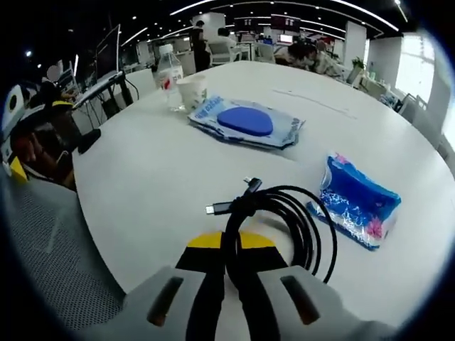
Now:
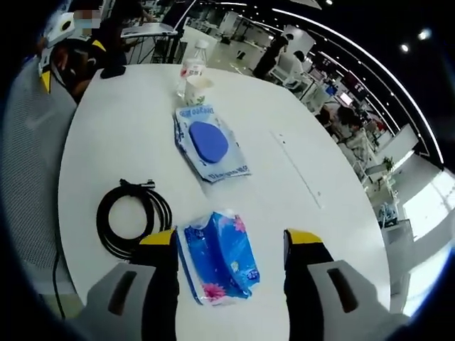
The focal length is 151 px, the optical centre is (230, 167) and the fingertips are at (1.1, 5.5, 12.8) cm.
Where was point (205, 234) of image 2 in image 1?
[332, 187]
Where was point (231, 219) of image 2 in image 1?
[336, 157]
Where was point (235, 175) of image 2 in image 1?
[299, 128]
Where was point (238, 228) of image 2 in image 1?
[344, 161]
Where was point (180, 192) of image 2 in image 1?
[276, 173]
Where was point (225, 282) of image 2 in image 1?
[375, 209]
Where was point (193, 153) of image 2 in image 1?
[246, 136]
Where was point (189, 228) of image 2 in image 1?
[320, 192]
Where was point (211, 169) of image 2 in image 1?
[277, 136]
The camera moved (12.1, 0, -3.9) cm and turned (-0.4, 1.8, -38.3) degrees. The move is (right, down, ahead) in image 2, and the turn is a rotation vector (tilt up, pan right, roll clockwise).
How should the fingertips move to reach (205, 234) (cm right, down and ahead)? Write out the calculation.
In image 1: (332, 187)
Lens distortion: too large to triangulate
Estimated depth ≈ 19.5 cm
Right of the camera ≈ -3.6 cm
Down from the camera ≈ 9.4 cm
From the fingertips = (right, down, depth) - fingertips = (-3.6, 9.4, 19.5) - (1.1, 5.5, 12.8) = (-4.7, 3.9, 6.7) cm
Would the fingertips close on that exact spot? no
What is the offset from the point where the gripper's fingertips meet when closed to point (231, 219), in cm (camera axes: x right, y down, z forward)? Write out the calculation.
In image 1: (336, 157)
Lens distortion: too large to triangulate
Estimated depth ≈ 21.6 cm
Right of the camera ≈ 0.1 cm
Down from the camera ≈ 7.7 cm
From the fingertips = (right, down, depth) - fingertips = (0.1, 7.7, 21.6) - (1.1, 5.5, 12.8) = (-1.0, 2.2, 8.8) cm
Would the fingertips close on that exact spot? no
